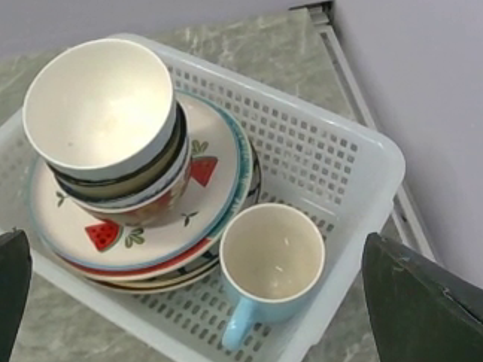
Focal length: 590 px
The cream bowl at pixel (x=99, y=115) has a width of 4.5 in.
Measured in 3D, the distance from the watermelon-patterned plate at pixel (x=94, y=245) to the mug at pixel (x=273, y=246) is 6.3 in.
